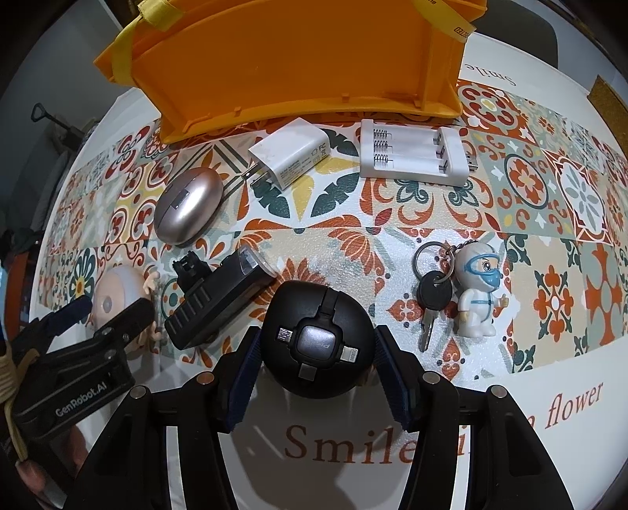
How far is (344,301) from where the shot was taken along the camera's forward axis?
109 millimetres

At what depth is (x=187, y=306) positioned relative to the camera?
11.8cm

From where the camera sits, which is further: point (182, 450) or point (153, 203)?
point (153, 203)

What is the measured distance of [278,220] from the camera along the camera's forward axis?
0.155 m

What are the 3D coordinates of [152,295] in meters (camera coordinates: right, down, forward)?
(-0.130, 0.020, 0.158)

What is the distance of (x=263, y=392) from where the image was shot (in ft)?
0.418

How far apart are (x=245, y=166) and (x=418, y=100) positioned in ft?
0.486

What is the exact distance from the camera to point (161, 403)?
0.201ft

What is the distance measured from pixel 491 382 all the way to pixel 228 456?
0.174m

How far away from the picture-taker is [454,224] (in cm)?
13.5

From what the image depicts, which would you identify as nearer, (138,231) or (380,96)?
(380,96)

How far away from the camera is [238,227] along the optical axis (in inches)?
6.24

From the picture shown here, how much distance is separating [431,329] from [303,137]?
143 millimetres

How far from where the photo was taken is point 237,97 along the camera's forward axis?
0.159 meters

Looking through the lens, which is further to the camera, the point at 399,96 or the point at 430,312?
the point at 399,96

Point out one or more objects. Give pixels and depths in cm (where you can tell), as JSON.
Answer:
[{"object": "orange plastic bin", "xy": [298, 67], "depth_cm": 13.1}, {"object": "black spherical multi-plug cable reel", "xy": [316, 339]}, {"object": "black ribbed bicycle light", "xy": [218, 304], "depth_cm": 11.6}, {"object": "white figurine keychain", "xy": [477, 294], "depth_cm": 10.4}]

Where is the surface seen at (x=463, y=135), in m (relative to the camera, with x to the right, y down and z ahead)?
(0.121, -0.113, 0.152)

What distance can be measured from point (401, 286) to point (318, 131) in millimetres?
114
